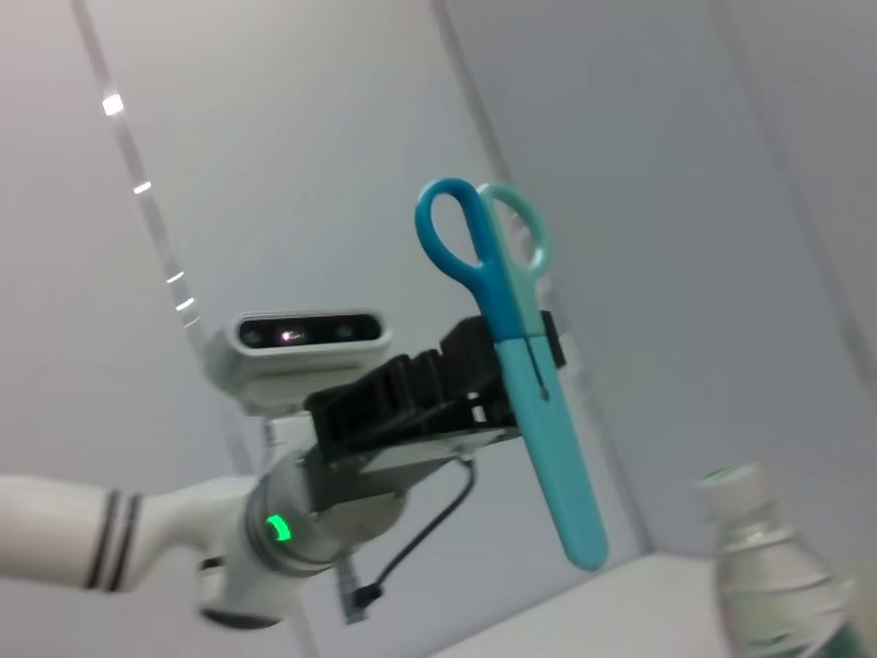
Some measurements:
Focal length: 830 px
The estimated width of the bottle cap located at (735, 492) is 3 centimetres.
